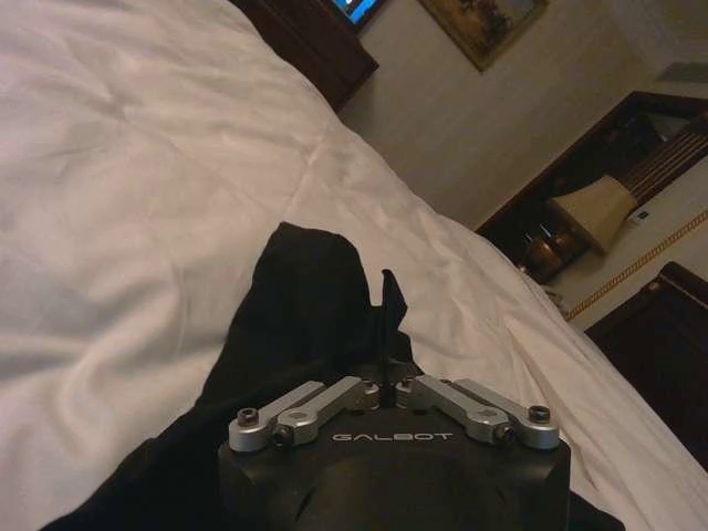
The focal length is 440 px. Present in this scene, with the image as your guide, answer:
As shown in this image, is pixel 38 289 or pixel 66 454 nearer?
pixel 66 454

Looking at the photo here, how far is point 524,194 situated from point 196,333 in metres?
3.711

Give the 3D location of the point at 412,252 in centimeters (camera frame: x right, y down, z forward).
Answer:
(10.0, -3.3, 78.3)

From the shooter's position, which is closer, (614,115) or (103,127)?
(103,127)

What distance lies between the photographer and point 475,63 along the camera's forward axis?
3.197 meters

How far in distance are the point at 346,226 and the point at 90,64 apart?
326 mm

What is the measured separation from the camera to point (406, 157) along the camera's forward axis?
137.58 inches

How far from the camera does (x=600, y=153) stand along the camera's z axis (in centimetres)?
325.4

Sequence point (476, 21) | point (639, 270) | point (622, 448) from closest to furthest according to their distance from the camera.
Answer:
point (622, 448) < point (639, 270) < point (476, 21)

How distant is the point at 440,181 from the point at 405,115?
2.003ft

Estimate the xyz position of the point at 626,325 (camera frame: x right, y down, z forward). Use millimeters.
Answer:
(1261, 254, 2022)

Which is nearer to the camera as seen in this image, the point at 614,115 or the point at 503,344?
the point at 503,344

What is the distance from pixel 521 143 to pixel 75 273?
3.711 metres

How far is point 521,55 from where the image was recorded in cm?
318.7

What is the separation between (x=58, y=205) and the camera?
0.232 meters

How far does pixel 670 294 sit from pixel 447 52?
2.223 metres

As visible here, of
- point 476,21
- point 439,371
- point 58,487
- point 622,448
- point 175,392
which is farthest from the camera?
point 476,21

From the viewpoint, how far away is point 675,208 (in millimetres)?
2289

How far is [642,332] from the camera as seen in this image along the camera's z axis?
1944 millimetres

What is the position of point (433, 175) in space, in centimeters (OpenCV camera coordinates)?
(62.8, -78.5, 356.6)

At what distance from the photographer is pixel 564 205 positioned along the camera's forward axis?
2.355 m

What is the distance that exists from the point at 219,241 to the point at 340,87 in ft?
8.963

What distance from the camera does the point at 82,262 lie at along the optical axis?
219 millimetres
